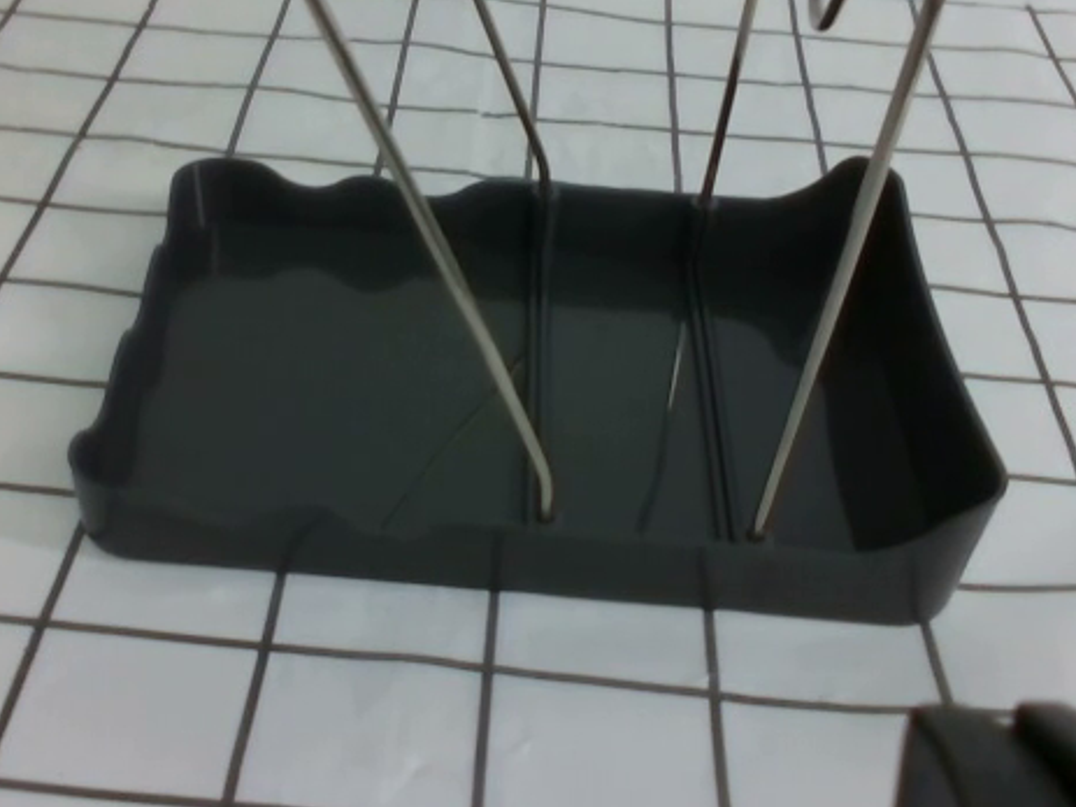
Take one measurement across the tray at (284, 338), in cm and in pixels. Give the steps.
Real span ≈ 20.7 cm
Edge pixels: (130, 328), (971, 400)
Apparent span = sqrt((971 - 130)^2 + (400 - 328)^2) = 844 px
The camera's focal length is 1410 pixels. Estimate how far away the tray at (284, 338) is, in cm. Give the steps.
Distance = focal length * real span / apparent span = 1410 * 20.7 / 844 = 34.6 cm
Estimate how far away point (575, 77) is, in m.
0.493
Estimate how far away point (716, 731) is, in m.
0.286
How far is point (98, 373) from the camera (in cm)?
36.7
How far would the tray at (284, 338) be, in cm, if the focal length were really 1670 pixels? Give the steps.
Distance = focal length * real span / apparent span = 1670 * 20.7 / 844 = 41.0 cm
